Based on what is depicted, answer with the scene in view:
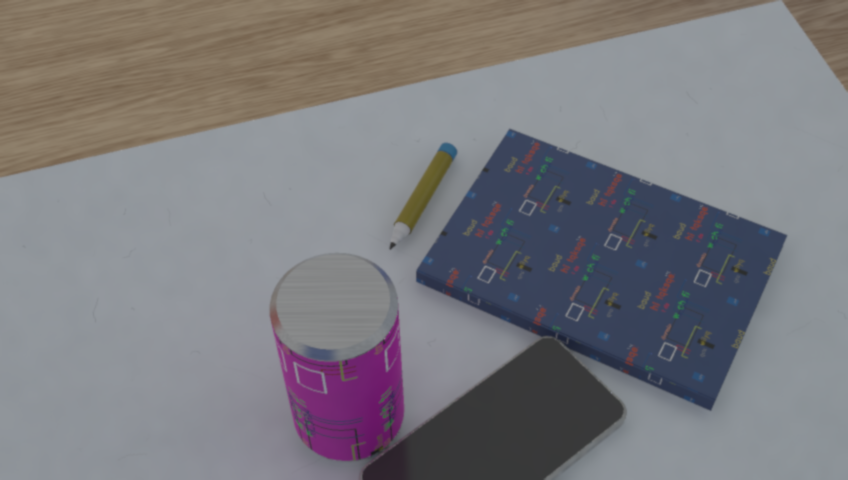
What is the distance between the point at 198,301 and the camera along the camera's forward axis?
2.404 feet

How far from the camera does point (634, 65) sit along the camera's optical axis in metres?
0.852

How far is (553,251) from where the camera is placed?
0.736 m

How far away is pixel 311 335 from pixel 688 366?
0.243 m

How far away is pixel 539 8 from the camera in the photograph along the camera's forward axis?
2.043 metres

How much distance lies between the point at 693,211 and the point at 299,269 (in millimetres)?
290

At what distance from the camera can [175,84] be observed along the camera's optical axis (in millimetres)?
1944

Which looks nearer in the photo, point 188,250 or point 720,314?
point 720,314

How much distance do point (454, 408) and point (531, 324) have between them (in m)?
0.075

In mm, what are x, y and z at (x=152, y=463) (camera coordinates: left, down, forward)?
(157, 130, 666)

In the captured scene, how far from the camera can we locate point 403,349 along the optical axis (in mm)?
709

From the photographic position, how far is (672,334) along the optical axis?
69.8 cm

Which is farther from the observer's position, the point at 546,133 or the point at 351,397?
the point at 546,133

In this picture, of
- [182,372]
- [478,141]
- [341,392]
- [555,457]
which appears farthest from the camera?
[478,141]

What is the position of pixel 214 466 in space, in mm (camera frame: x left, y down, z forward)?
(121, 131, 665)

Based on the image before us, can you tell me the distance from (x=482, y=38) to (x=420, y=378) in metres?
1.377

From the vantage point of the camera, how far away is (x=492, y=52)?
197.9cm

